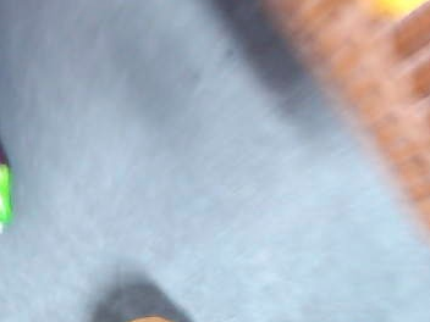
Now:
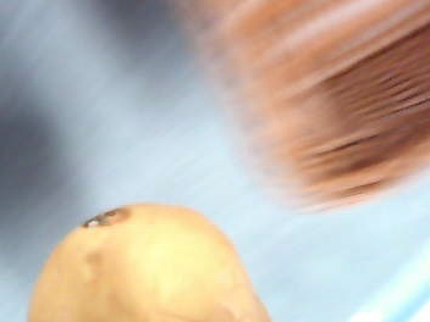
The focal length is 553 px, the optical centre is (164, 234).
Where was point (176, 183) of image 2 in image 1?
[337, 203]
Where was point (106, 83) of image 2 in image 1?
[275, 125]
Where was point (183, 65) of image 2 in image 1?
[342, 98]
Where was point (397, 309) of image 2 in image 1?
out of view
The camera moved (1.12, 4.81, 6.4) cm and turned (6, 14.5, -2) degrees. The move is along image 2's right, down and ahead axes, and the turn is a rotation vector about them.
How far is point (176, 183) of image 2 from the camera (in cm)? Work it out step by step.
Match in image 1: (337, 203)
Lens distortion: small
With the camera's turn undone = (337, 203) rotated by (-6, -14.5, 2) degrees = (192, 265)
Parallax in y = 265 - 183 = 82 px
Pixels from centre = 265 - 234 = 31 px
Depth = (focal length * move down - pixels from centre * move ahead) / parallax = (553 * 4.81 - 31 * 6.4) / 82 = (2659.93 - 198.4) / 82 = 2461.53 / 82 = 30.0 cm
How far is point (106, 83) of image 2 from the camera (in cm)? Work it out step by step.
Match in image 1: (275, 125)
Lens distortion: small
With the camera's turn undone = (275, 125) rotated by (-6, -14.5, 2) degrees = (136, 187)
Parallax in y = 187 - 83 = 104 px
Pixels from centre = 187 - 234 = -47 px
Depth = (focal length * move down - pixels from centre * move ahead) / parallax = (553 * 4.81 - (-47) * 6.4) / 104 = (2659.93 - (-300.8)) / 104 = 2960.73 / 104 = 28.5 cm
